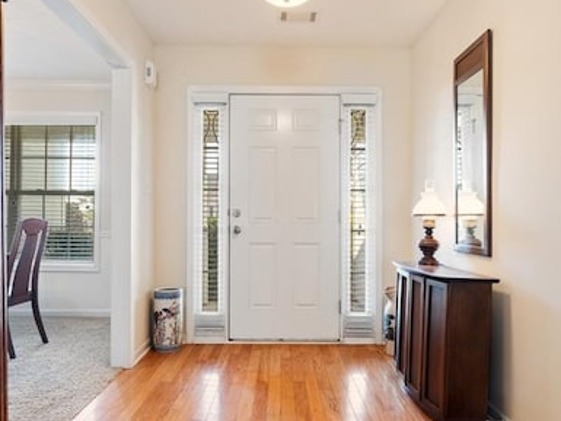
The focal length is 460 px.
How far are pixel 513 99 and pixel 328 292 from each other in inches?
87.2

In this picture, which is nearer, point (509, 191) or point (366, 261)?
point (509, 191)

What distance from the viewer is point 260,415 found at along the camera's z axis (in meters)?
2.42

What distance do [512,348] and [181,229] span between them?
265 cm

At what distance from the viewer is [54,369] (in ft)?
10.2

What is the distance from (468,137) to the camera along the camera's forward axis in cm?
283

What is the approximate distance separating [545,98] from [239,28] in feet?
7.70

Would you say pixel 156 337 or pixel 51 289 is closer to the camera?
pixel 156 337

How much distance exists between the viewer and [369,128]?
13.5ft

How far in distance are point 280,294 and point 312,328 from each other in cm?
40

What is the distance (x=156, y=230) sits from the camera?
3934 mm

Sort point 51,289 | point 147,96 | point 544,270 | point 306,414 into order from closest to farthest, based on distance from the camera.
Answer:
1. point 544,270
2. point 306,414
3. point 147,96
4. point 51,289

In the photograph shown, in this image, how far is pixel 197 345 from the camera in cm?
382

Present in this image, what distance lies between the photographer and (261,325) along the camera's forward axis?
3964 millimetres

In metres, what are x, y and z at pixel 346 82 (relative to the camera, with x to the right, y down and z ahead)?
(0.56, -1.11, 4.05)

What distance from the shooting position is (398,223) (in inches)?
159

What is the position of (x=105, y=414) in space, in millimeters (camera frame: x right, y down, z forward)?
(-949, 1107, 2404)

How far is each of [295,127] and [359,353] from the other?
1974 mm

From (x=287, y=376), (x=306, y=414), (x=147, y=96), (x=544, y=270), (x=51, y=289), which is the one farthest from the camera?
(x=51, y=289)

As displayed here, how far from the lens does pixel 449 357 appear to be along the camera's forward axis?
90.5 inches

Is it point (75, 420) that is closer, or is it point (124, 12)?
point (75, 420)

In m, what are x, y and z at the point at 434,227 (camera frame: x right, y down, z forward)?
(1.10, 0.13, 3.33)

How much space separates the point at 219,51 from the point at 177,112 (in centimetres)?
64
